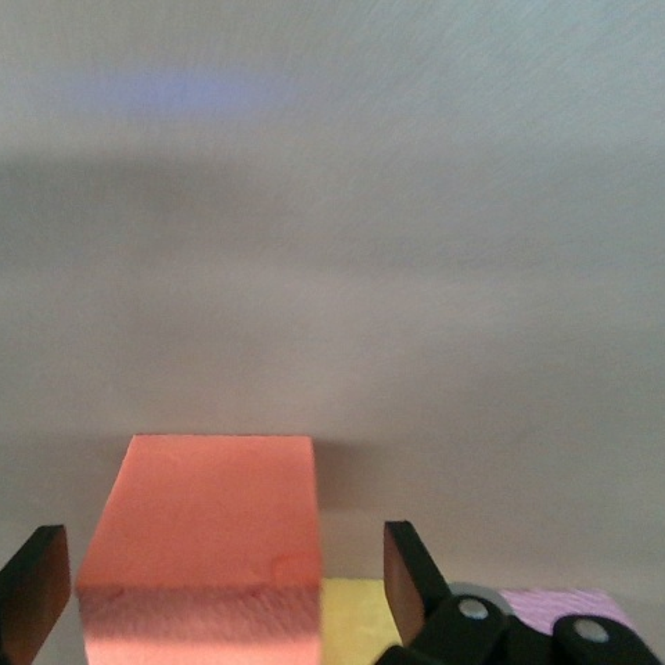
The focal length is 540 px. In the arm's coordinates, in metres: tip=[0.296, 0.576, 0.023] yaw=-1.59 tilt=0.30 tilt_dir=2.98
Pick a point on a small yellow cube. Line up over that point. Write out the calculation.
Small yellow cube: pixel (360, 615)
Spot straight below the gripper: (228, 529)
Error right in the picture ≈ 0.045 m
Error up in the picture ≈ -0.047 m
Picture right, in the arm's axes = (cos(yaw), sin(yaw)) = (cos(-1.59), sin(-1.59)) = (-0.019, -1.000)
Picture up, in the arm's axes = (-sin(yaw), cos(yaw)) = (1.000, -0.019)
Move = error right × picture right + error up × picture up = 0.045 × (-0.019, -1.000) + (-0.047) × (1.000, -0.019) = (-0.048, -0.044) m
Target = tip + move = (0.296, 0.576) + (-0.048, -0.044) = (0.248, 0.532) m
Length of the move = √((-0.048)² + (-0.044)²) = 0.065 m
Lined up to begin with (within 0.02 m)? 0.065 ≥ 0.02, so no
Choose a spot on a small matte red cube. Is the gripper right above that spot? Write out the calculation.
Small matte red cube: pixel (212, 532)
Spot straight below the gripper: (228, 529)
Error right in the picture ≈ -0.001 m
Error up in the picture ≈ 0.019 m
Picture right, in the arm's axes = (cos(yaw), sin(yaw)) = (cos(-1.59), sin(-1.59)) = (-0.019, -1.000)
Picture up, in the arm's axes = (-sin(yaw), cos(yaw)) = (1.000, -0.019)
Move = error right × picture right + error up × picture up = -0.001 × (-0.019, -1.000) + 0.019 × (1.000, -0.019) = (0.019, 0.001) m
Target = tip + move = (0.296, 0.576) + (0.019, 0.001) = (0.315, 0.577) m
Length of the move = √(0.019² + 0.001²) = 0.019 m
Lined up (within 0.02 m)? 0.019 < 0.02, so yes
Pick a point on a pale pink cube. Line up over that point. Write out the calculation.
Pale pink cube: pixel (559, 604)
Spot straight below the gripper: (228, 529)
Error right in the picture ≈ 0.122 m
Error up in the picture ≈ -0.055 m
Picture right, in the arm's axes = (cos(yaw), sin(yaw)) = (cos(-1.59), sin(-1.59)) = (-0.019, -1.000)
Picture up, in the arm's axes = (-sin(yaw), cos(yaw)) = (1.000, -0.019)
Move = error right × picture right + error up × picture up = 0.122 × (-0.019, -1.000) + (-0.055) × (1.000, -0.019) = (-0.057, -0.121) m
Target = tip + move = (0.296, 0.576) + (-0.057, -0.121) = (0.239, 0.455) m
Length of the move = √((-0.057)² + (-0.121)²) = 0.134 m
Lined up to begin with (within 0.02 m)? 0.134 ≥ 0.02, so no
